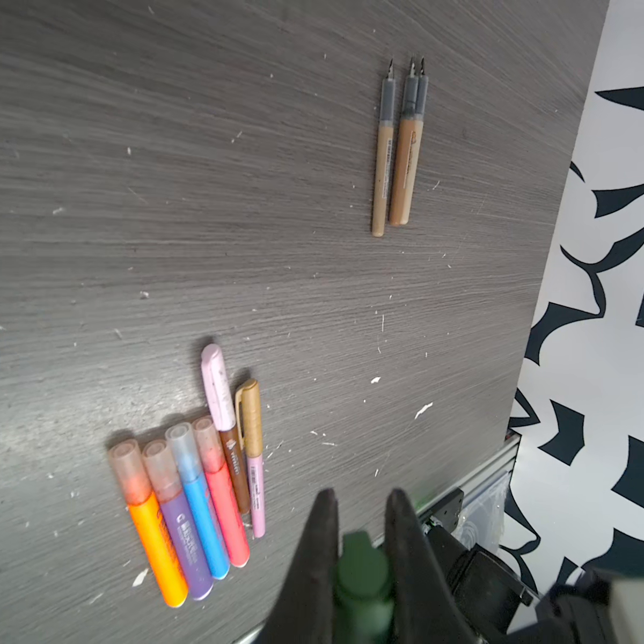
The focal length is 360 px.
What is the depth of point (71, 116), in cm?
16.7
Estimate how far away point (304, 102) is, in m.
0.242
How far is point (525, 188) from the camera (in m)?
0.483
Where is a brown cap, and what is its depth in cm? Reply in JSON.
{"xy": [247, 396], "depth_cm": 25.7}
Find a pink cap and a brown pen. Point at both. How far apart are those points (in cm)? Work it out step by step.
Pink cap: at (214, 374), depth ≈ 23.3 cm
Brown pen: at (415, 90), depth ≈ 29.2 cm
Gap in the image plane ≈ 24.8 cm
Depth gap = 29.2 − 23.3 = 5.9 cm
Total distance = √(gap in the image plane² + depth gap²) = √(24.8² + 5.9²) = 25.5 cm
